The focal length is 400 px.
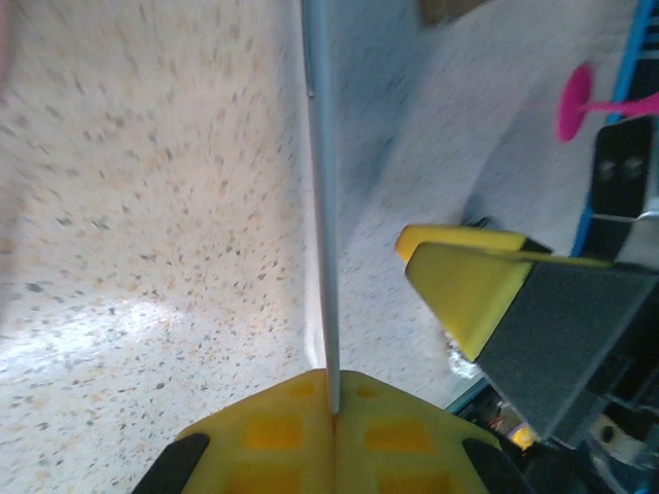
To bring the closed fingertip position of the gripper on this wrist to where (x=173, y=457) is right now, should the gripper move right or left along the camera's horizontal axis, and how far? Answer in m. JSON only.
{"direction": "left", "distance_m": 0.024}

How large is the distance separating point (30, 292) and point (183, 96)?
92 mm

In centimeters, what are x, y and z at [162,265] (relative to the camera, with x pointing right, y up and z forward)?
(-7.2, -0.8, 17.2)

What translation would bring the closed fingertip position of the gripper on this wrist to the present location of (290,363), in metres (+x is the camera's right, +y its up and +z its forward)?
(-0.025, -0.037, 0.152)

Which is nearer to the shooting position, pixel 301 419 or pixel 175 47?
pixel 301 419

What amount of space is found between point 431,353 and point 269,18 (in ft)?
0.987

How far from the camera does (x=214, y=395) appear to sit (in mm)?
213

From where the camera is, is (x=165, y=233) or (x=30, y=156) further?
(x=165, y=233)

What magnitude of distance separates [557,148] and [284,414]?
434mm

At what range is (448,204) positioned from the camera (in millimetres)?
305

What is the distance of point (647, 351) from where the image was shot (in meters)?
0.124

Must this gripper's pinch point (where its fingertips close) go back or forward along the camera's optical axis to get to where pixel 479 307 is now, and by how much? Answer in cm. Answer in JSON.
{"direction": "forward", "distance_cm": 3.0}

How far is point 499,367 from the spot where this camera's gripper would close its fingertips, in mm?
58

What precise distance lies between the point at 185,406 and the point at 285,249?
0.095 meters

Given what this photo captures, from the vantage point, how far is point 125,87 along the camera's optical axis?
0.142 metres

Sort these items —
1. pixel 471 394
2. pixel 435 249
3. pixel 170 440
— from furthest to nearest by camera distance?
pixel 471 394 → pixel 170 440 → pixel 435 249

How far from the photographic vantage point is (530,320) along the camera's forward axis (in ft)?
0.388

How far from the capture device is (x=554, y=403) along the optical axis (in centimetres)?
11.8

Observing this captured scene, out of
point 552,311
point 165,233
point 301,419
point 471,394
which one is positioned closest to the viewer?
point 301,419

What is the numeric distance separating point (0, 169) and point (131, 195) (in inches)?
1.58

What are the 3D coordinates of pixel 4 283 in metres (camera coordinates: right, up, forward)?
(-0.112, -0.013, 0.137)

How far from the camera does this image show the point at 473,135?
0.298 m

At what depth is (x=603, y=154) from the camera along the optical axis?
0.598 feet

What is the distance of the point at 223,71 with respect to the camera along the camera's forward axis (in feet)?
0.535

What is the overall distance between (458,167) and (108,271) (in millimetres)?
241

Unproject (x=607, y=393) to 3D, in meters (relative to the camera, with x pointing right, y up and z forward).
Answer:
(0.086, -0.046, 0.123)

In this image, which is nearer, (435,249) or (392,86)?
(435,249)
